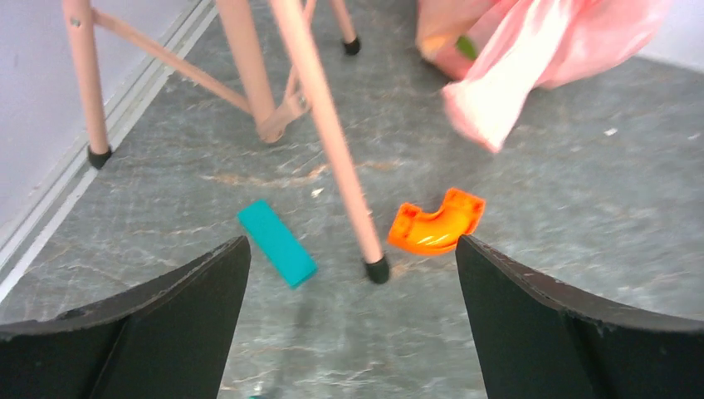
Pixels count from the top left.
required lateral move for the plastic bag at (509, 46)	right
